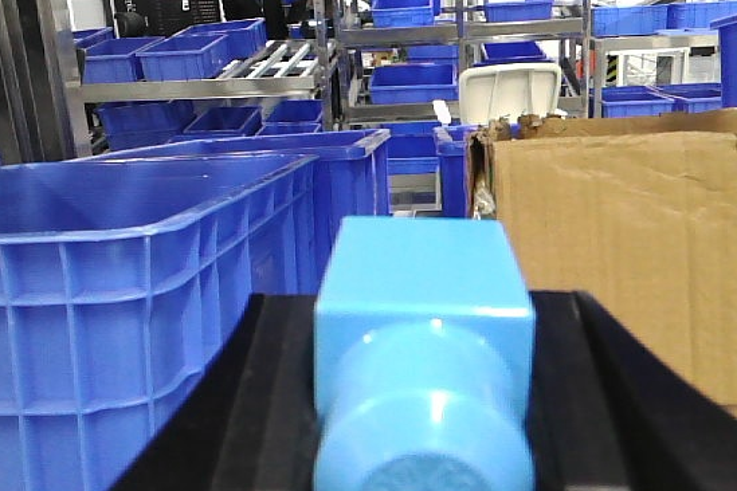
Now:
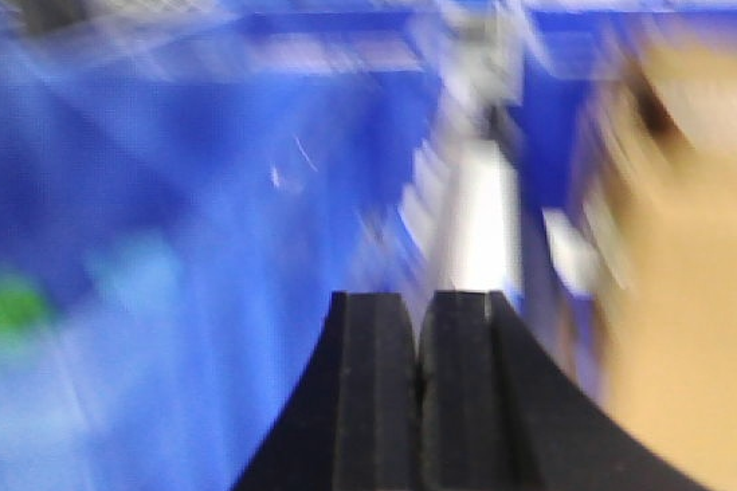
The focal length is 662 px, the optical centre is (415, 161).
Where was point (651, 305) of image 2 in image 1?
[511, 236]
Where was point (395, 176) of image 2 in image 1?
hidden
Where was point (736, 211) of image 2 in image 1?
[553, 161]
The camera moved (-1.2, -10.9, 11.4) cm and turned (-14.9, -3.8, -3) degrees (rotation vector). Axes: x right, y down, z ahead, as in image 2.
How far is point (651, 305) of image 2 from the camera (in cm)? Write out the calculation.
Same point in image 1: (511, 236)
Lens distortion: small
Corrected for the turn = (511, 236) rotated by (14.9, 3.8, 3) degrees = (557, 69)
Parallax in y = 69 − 305 = -236 px
Pixels from centre = 69 − 161 = -92 px
Depth = (focal length × move down − pixels from centre × move ahead) ÷ parallax = (662 × (-10.9) − (-92) × 11.4) ÷ (-236) = (-7215.8 − (-1048.8)) ÷ (-236) = -6167 ÷ (-236) = 26.1 cm
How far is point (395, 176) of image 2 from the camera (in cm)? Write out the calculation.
Same point in image 1: hidden, so can't triangulate
Estimated depth ≈ 59.6 cm
